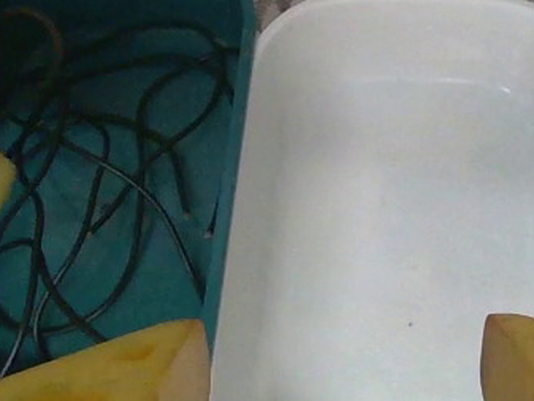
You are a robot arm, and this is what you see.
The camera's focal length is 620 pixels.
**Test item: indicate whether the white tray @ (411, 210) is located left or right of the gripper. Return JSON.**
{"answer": "right"}

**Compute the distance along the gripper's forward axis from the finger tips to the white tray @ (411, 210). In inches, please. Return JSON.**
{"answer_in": 7.8}

